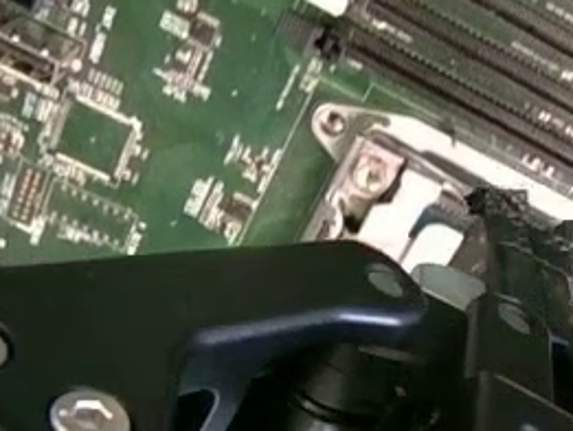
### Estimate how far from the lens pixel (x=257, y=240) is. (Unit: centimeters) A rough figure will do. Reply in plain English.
The camera is separated from pixel (x=257, y=240) by 21 cm.

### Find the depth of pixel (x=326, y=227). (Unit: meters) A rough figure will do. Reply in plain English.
Measured from the camera, pixel (x=326, y=227) is 0.20 m away.

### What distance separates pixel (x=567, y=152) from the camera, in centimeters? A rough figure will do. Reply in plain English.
In camera coordinates, pixel (x=567, y=152) has a depth of 19 cm.

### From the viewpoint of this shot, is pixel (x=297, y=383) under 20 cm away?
yes

